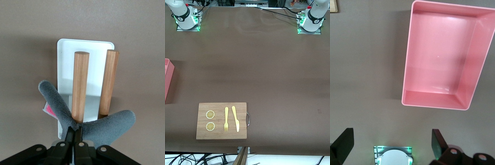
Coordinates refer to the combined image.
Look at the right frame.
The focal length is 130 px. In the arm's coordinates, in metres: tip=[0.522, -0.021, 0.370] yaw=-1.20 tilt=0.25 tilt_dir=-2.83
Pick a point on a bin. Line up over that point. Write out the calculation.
Bin: at (484, 52)
Where the gripper would land: (400, 63)
Offset right in the picture ~ 0.258 m
Offset up in the picture ~ 0.056 m
Picture right, in the arm's axes = (cos(yaw), sin(yaw)) = (cos(-1.20), sin(-1.20)) = (0.362, -0.932)
Picture up, in the arm's axes = (-sin(yaw), cos(yaw)) = (0.932, 0.362)
Move = offset right * picture right + offset up * picture up = 0.258 * (0.362, -0.932) + 0.056 * (0.932, 0.362) = (0.146, -0.220) m
New position = tip + move = (0.522, -0.021) + (0.146, -0.220) = (0.668, -0.241) m
Length of the move = sqrt(0.146**2 + (-0.220)**2) = 0.264 m
Lined up before the move (within 0.02 m)? 0.264 >= 0.02, so no
